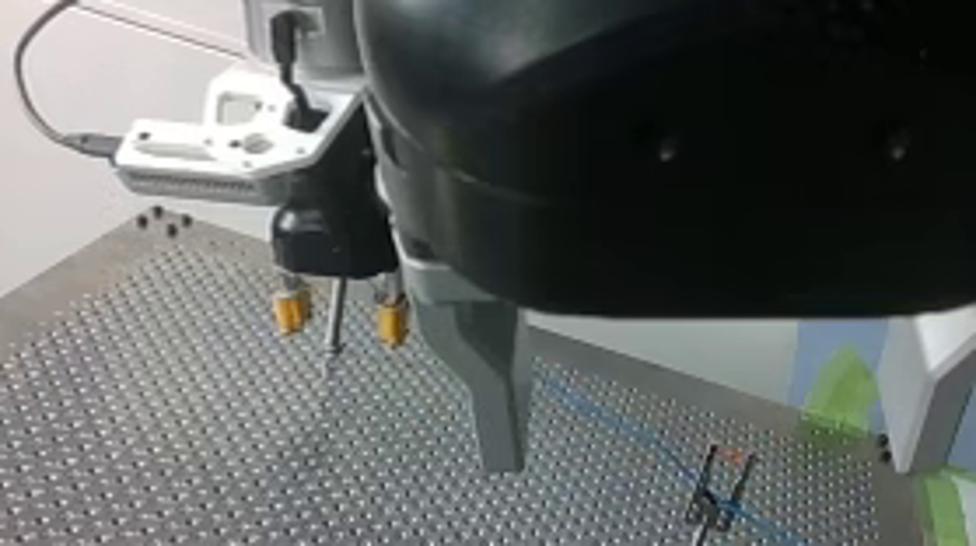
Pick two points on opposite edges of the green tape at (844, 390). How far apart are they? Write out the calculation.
Actual size ≈ 8.3 cm
Edge pixels: (833, 428), (853, 350)
Size in pixels = √((853 - 833)² + (428 - 350)²) = 81 px
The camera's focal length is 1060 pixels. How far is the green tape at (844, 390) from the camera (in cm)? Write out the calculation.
Distance = focal length · actual size / size in pixels = 1060 · 8.3 / 81 = 108.6 cm
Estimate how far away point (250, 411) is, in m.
0.843
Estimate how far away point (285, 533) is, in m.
0.736
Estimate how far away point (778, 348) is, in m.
1.560
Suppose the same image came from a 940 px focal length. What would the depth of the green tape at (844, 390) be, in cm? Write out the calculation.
Distance = focal length · actual size / size in pixels = 940 · 8.3 / 81 = 96.3 cm
